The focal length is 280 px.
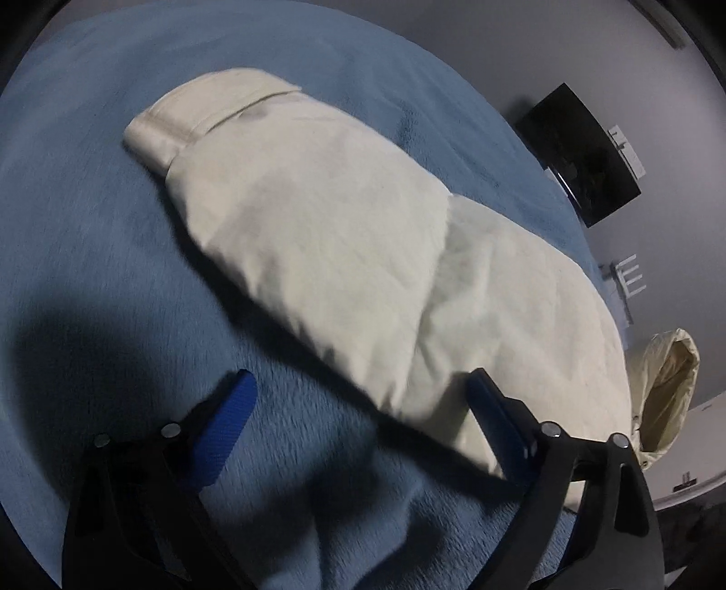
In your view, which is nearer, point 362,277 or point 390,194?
point 362,277

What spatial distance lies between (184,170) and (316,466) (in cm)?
13.6

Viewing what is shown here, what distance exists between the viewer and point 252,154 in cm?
10.6

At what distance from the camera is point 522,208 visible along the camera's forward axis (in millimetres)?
242

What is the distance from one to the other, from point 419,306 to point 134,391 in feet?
0.403

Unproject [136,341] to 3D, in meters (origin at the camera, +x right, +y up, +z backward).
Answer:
(-0.087, -0.017, -0.080)

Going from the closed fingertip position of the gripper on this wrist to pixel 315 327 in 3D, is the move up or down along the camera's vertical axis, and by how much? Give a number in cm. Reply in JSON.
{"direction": "up", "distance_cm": 2.4}

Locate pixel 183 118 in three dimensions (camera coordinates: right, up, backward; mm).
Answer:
(-91, 91, -96)

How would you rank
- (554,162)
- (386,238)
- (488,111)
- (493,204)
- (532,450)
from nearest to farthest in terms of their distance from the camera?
1. (532,450)
2. (386,238)
3. (493,204)
4. (488,111)
5. (554,162)

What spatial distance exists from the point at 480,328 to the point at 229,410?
0.110 meters

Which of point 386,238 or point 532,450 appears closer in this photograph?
point 532,450

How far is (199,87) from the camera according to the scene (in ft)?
0.345

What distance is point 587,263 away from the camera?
21.59 inches

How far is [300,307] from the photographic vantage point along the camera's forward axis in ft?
0.312

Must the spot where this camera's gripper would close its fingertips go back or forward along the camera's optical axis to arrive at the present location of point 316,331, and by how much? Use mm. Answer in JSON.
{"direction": "back", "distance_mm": 35}

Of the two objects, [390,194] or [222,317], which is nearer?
[222,317]

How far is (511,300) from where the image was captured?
134 mm

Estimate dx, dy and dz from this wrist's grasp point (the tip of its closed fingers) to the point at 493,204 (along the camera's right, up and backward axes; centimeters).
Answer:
(11.7, 11.9, -9.1)

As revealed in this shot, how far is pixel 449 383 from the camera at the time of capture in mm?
107

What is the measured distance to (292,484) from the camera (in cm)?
8.9

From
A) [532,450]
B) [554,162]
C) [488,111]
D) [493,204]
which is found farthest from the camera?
[554,162]

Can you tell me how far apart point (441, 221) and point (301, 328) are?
0.102 metres

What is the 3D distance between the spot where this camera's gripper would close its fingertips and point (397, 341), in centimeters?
3.1

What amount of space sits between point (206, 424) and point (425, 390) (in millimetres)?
81

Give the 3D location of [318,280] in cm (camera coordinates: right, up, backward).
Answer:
(-1.7, 0.7, -10.2)

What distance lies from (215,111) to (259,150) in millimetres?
42

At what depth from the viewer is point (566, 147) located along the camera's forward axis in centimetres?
101.4
